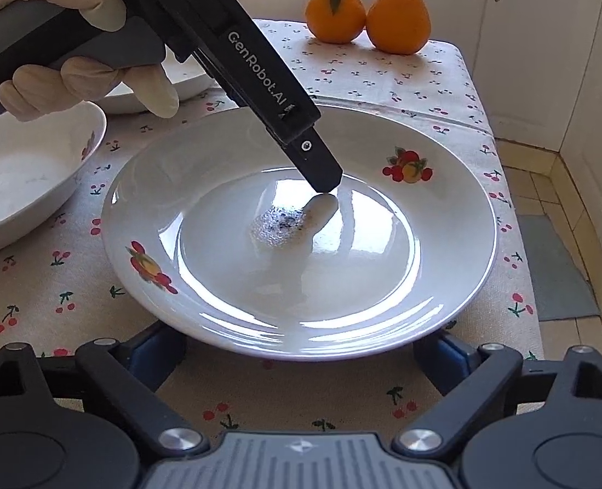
**Question:** At what distance from the camera does point <145, 138> appear (m)? Just the number.
**Answer:** 0.279

**Question:** At what distance from the camera does point <448, 40> appear (m)? Just the number.
**Answer:** 1.061

**Question:** At what distance from the camera does point <468, 213> appear (m)? Just the number.
**Answer:** 0.183

**Question:** At what distance from the camera does point <193, 208> appear (m)? Just the number.
**Answer:** 0.206

**Question:** At what distance from the camera does point <76, 218> appear (m)? Just the number.
**Answer:** 0.211

